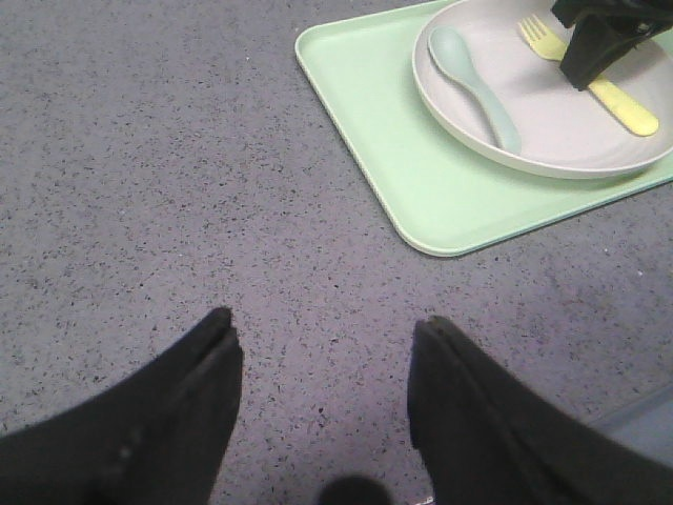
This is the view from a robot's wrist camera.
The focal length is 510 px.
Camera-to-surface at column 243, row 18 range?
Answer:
about 50.6 cm
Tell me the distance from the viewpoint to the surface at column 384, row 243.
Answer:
about 35.4 cm
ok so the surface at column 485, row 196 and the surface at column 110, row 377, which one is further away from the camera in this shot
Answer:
the surface at column 485, row 196
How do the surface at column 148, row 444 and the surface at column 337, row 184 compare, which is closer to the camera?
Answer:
the surface at column 148, row 444
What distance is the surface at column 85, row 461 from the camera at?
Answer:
about 6.3 cm
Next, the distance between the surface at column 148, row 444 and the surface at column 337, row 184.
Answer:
about 32.1 cm
